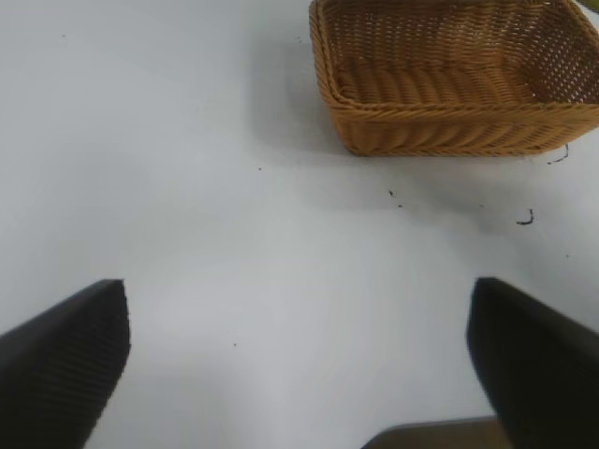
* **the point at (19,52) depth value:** 48.9 centimetres
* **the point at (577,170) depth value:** 44.4 centimetres
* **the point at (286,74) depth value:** 49.9 centimetres
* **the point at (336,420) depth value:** 29.9 centimetres
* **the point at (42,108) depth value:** 44.4 centimetres
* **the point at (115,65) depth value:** 48.7 centimetres
